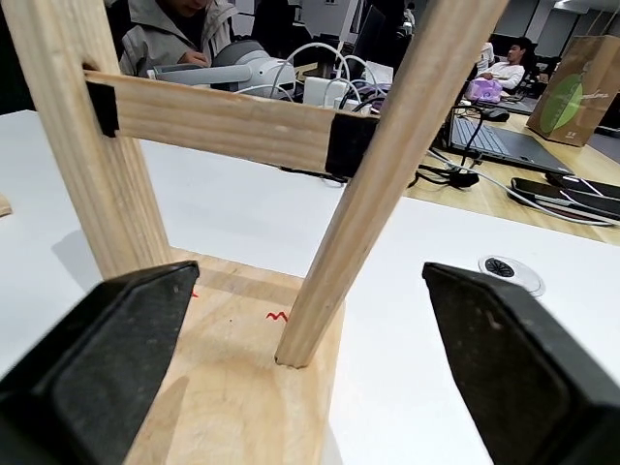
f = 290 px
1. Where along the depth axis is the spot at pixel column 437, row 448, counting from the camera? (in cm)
15.4 centimeters
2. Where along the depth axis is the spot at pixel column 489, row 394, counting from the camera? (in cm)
6.5 centimeters
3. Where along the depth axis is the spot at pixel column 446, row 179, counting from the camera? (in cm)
50.2 centimeters
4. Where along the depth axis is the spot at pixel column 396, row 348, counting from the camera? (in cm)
20.2 centimeters
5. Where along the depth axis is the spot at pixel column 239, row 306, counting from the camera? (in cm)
18.0 centimeters
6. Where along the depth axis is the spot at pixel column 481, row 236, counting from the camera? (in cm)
33.8 centimeters
